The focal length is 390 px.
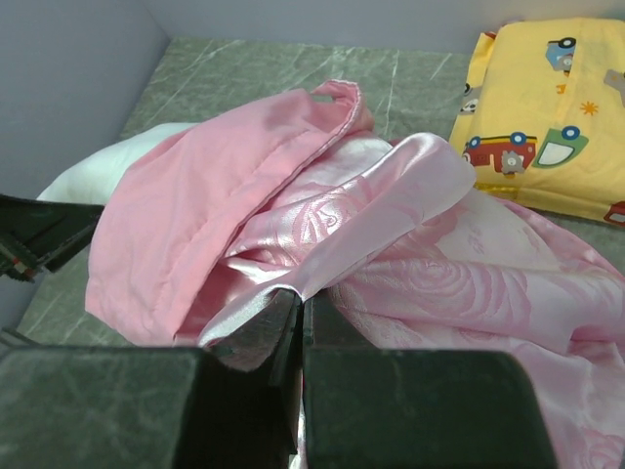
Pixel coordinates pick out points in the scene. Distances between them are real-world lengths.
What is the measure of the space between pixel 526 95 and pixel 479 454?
1.835 feet

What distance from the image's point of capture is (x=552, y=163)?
0.46 meters

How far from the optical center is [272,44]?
2.545 feet

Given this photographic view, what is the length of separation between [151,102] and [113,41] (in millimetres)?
133

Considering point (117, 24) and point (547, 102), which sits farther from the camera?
point (117, 24)

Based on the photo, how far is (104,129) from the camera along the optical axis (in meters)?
0.80

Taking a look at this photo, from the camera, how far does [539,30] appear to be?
517 mm

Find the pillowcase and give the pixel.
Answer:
(391, 195)

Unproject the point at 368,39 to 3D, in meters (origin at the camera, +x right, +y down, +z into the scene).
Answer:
(0.087, -0.349, 0.690)

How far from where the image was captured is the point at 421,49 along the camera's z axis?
0.67 metres

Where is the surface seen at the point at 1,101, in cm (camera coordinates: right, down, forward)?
(-52.5, -21.7, 62.6)

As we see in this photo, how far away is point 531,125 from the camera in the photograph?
1.564 ft

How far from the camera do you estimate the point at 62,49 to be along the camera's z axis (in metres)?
0.69

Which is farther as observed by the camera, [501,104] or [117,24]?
[117,24]

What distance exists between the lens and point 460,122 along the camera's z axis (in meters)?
0.58

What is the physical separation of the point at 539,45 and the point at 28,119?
82.1 centimetres

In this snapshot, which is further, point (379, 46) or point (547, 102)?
point (379, 46)

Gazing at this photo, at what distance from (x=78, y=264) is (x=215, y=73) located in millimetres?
463
